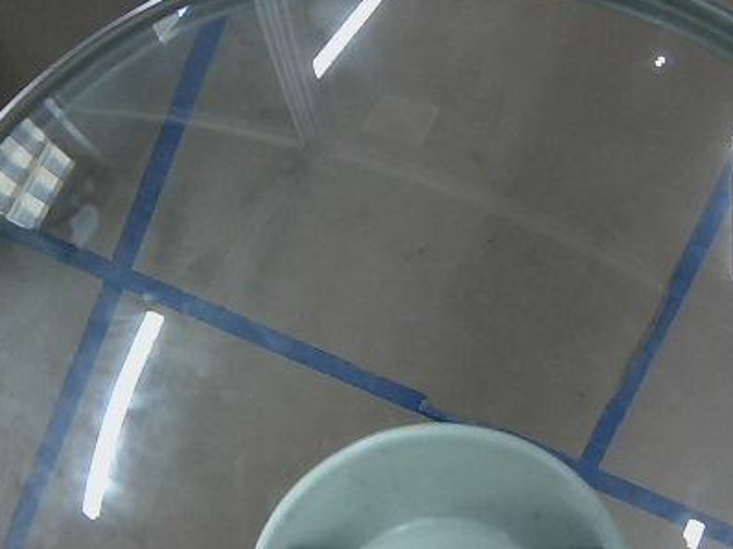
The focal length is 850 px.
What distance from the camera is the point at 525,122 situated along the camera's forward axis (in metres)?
0.348

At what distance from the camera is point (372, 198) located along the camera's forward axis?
0.372 m

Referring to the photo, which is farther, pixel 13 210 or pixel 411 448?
pixel 13 210

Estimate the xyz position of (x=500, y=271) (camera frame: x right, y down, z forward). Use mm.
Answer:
(61, -1, 389)

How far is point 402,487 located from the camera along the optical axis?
151 millimetres

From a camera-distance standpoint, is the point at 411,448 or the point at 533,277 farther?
the point at 533,277

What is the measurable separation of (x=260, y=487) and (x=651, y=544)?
0.186 m

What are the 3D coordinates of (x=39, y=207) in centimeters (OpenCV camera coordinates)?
(-8.5, -1.7, 22.3)

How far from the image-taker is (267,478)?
371 mm

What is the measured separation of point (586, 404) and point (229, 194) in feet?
0.626

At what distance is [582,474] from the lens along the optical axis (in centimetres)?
39.9

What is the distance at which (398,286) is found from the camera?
1.281ft

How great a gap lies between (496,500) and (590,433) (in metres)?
0.267

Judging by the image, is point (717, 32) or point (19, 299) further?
point (19, 299)

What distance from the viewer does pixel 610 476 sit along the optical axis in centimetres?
40.3

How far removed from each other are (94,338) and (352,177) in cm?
13.1

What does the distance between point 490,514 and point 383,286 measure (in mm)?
245

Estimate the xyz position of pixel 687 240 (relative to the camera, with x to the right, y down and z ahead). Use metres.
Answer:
(0.142, -0.015, 0.373)

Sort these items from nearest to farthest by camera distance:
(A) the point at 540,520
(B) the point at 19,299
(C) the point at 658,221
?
(A) the point at 540,520
(B) the point at 19,299
(C) the point at 658,221

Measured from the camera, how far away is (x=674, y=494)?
39.6cm

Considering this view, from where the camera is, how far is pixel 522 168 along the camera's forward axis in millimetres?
366

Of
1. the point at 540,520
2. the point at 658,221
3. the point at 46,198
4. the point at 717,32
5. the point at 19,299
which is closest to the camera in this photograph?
the point at 540,520

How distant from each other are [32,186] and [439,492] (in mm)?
131
